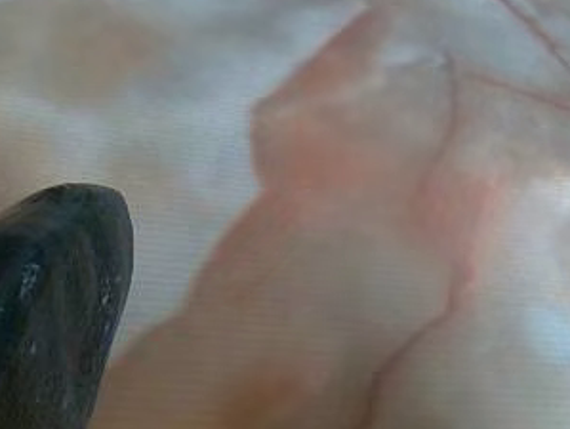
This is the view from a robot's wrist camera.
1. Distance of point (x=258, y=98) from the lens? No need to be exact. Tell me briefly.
Looks like 0.16 meters.
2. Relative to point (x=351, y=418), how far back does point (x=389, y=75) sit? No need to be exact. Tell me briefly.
Close to 0.06 meters.
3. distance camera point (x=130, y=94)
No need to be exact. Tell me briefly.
Point (x=130, y=94) sits about 0.15 meters away.
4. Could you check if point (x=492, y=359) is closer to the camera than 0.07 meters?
no
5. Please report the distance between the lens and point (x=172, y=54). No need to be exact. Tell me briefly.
Its depth is about 0.16 meters.
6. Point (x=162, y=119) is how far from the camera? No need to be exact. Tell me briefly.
Its depth is about 0.15 meters.
